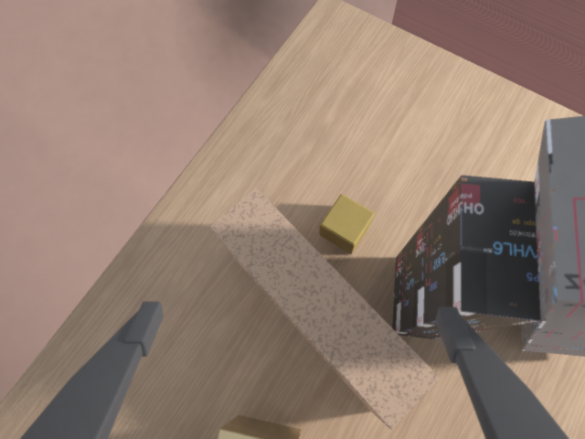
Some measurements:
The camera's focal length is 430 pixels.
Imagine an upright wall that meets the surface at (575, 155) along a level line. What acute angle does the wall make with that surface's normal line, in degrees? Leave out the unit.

22

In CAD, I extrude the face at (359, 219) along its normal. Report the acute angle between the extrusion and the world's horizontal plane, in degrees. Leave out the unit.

90

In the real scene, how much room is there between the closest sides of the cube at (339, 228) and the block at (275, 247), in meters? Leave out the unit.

0.024

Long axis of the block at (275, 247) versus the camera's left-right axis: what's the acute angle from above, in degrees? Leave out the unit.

48

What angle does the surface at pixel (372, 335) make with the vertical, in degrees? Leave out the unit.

90

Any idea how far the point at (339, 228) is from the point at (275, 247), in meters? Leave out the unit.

0.073

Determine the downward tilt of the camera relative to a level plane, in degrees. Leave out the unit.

72

